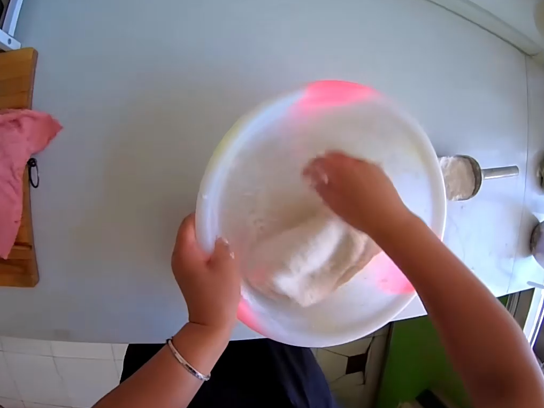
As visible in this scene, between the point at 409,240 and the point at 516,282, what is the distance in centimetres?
58.2

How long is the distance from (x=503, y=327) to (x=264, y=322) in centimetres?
25.5

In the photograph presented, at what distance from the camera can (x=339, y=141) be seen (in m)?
0.430

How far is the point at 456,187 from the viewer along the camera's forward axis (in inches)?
19.24

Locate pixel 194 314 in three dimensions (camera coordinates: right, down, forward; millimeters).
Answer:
(-75, 106, 298)

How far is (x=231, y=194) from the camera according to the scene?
430 millimetres

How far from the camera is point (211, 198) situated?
32.3 cm

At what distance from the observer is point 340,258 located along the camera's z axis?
42.2cm

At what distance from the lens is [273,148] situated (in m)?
0.427

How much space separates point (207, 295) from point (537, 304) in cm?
90.6

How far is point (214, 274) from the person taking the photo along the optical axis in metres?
0.297

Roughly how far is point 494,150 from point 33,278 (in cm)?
84.8

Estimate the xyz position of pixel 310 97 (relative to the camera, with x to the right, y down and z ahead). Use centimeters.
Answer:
(4.3, -12.4, 36.6)

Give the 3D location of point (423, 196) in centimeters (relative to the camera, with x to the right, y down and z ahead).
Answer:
(20.0, -1.2, 40.4)

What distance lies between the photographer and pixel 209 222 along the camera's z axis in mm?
327

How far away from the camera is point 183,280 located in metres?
0.303
